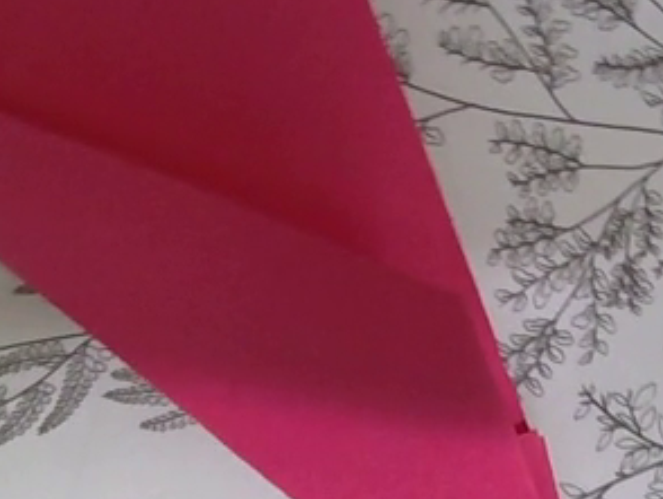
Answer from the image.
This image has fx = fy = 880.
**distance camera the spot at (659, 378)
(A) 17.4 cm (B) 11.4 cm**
(A) 17.4 cm

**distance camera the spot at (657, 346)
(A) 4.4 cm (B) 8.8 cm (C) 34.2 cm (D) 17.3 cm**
(D) 17.3 cm

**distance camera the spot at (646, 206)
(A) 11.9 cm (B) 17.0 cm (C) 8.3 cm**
(B) 17.0 cm

